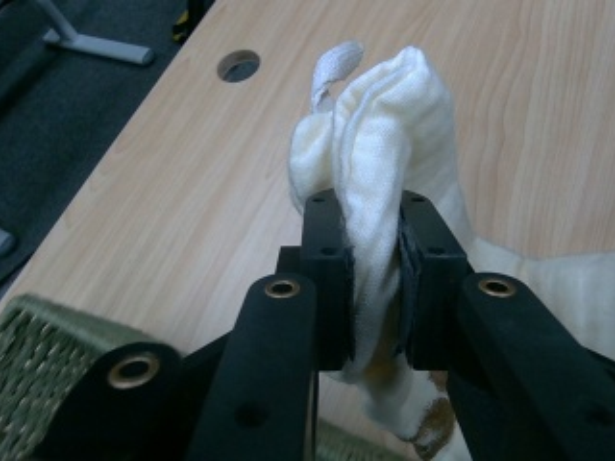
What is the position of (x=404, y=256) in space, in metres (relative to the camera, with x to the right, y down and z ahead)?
(0.022, 0.006, 0.092)

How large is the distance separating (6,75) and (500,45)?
6.479 ft

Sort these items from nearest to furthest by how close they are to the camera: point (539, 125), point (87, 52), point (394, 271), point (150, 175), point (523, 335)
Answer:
point (523, 335), point (394, 271), point (539, 125), point (150, 175), point (87, 52)

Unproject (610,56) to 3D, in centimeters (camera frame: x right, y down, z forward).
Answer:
(27.8, -16.0, 36.2)

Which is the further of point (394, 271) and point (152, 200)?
point (152, 200)

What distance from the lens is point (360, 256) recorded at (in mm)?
95

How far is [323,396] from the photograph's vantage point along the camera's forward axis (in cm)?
29.1

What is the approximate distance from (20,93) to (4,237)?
67.3cm

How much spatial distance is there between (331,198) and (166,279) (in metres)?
0.29

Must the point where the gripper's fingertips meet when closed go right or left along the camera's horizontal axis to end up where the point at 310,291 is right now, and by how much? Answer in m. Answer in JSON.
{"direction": "left", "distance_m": 0.017}

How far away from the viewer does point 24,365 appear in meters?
0.26

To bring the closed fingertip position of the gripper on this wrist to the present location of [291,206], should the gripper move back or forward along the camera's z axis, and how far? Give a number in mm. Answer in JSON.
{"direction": "forward", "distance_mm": 255}

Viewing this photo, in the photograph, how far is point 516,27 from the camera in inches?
15.83

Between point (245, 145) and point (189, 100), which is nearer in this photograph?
point (245, 145)

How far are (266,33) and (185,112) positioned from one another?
0.13m

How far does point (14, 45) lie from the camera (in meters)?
1.81

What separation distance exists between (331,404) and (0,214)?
4.924ft

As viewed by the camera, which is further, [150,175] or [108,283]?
[150,175]

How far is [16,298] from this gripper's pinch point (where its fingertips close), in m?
0.23

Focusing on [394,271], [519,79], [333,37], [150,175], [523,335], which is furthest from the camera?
[333,37]

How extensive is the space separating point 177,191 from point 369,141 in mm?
327

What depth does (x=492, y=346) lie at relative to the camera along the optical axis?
0.06 metres

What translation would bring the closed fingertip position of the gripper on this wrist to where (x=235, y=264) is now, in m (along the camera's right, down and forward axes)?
(-0.077, 0.022, 0.242)

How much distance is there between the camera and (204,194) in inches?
15.46

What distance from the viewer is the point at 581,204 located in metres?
0.31

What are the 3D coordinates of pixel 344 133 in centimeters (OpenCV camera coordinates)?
(1.0, -2.6, 10.9)

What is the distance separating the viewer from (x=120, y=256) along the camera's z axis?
384 mm
